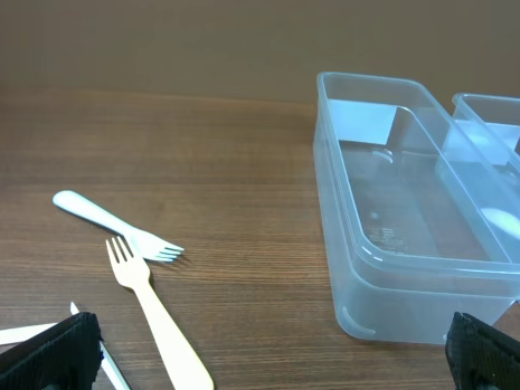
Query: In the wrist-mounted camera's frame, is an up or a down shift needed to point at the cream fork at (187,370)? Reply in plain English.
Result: Nudge it down.
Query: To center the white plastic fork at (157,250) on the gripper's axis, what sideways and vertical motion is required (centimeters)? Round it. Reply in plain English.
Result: It's 10 cm left and 11 cm down.
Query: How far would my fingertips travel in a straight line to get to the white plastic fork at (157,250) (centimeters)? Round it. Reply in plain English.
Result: 25 cm away.
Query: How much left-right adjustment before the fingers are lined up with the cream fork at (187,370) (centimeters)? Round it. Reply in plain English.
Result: 6 cm left or so.
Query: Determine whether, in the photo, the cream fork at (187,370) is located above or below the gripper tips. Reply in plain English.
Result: In the photo, the cream fork at (187,370) is below the gripper tips.
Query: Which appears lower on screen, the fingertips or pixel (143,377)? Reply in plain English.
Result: In the photo, pixel (143,377) appears lower than the fingertips.
